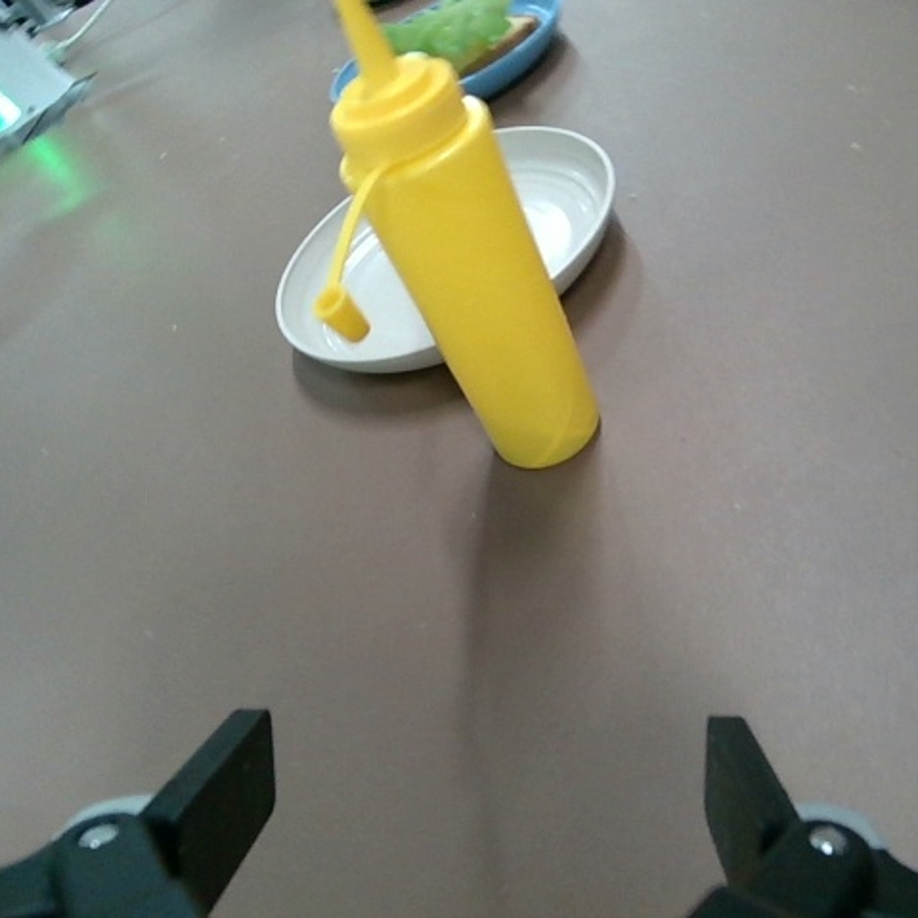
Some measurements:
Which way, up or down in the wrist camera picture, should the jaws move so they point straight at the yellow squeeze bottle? Go up to aim at the yellow squeeze bottle.
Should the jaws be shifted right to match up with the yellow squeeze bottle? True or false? False
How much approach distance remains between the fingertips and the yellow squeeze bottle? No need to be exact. 6 centimetres or so.
